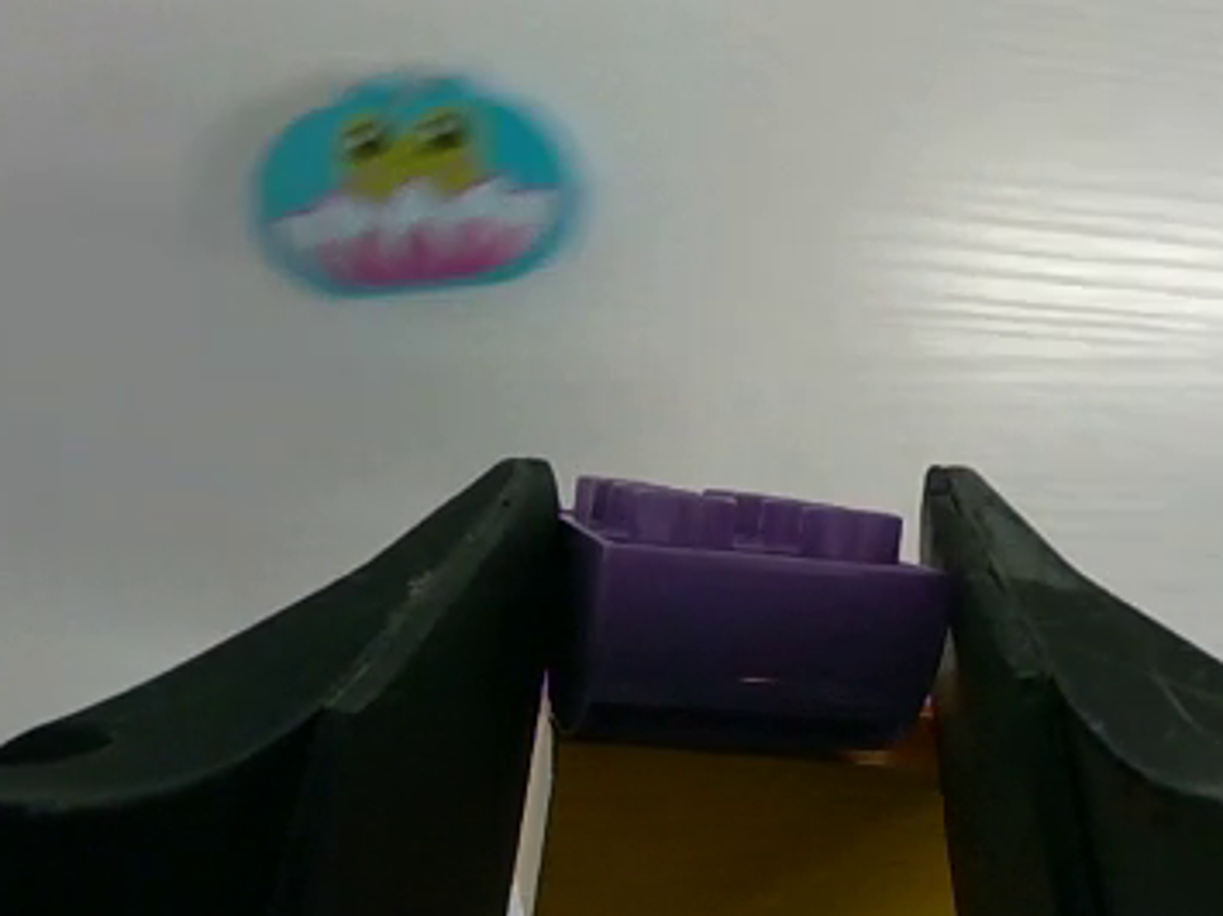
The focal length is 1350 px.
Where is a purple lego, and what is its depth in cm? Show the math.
Pixel: (752, 621)
Edge pixels: (576, 606), (943, 639)
Apparent size = √((943 − 576)² + (639 − 606)²) = 368 px
Actual size ≈ 3.2 cm
Distance from the camera = focal length × actual size / apparent size = 1350 × 3.2 / 368 = 11.7 cm
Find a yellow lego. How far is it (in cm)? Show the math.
Pixel: (659, 845)
Edge pixels: (525, 838), (945, 842)
Apparent size = √((945 − 525)² + (842 − 838)²) = 420 px
Actual size ≈ 3.7 cm
Distance from the camera = focal length × actual size / apparent size = 1350 × 3.7 / 420 = 11.9 cm
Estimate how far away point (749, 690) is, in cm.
11.6
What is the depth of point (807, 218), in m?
0.31
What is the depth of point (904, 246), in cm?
31.5
